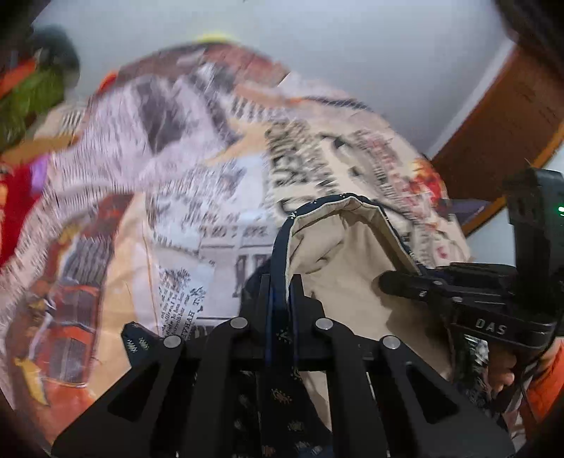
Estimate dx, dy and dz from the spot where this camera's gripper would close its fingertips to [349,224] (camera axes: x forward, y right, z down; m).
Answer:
(0.046, 0.056, -0.037)

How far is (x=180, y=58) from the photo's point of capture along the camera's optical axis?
0.320 meters

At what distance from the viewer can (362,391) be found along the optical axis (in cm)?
4.4

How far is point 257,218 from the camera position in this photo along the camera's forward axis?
202mm

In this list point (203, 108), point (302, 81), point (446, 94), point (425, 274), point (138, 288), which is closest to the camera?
point (425, 274)

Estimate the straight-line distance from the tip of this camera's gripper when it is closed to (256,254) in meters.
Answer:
0.078

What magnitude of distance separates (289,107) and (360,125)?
0.501 ft

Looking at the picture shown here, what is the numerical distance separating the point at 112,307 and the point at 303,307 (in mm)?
185

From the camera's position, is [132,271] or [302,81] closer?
[132,271]

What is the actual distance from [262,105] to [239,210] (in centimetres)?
26.8

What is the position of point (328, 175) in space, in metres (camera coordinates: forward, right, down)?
(0.251, 0.055, -0.062)

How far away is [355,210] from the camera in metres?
0.169

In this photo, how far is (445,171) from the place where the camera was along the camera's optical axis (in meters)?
1.643

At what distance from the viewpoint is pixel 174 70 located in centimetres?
30.3

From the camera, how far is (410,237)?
0.837 feet

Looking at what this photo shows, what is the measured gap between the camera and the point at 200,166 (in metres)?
0.274

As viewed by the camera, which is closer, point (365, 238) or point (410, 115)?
point (365, 238)

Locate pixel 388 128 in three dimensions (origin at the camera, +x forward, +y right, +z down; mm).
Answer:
(443, 258, -240)

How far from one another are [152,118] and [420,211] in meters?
0.470

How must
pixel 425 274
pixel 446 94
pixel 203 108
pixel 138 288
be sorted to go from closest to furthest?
pixel 425 274, pixel 138 288, pixel 203 108, pixel 446 94

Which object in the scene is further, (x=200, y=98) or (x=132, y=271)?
(x=200, y=98)

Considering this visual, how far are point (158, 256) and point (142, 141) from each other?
0.611ft

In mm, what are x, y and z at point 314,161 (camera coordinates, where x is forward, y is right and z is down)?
(267, 41, -84)

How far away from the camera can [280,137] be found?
12.12 inches

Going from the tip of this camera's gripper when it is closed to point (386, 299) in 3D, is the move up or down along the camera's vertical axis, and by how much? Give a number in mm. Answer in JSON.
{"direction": "down", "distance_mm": 25}

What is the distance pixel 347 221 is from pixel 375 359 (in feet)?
0.420

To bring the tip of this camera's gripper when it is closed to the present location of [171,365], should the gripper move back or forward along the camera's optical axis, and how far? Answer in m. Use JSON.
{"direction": "back", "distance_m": 0.077}
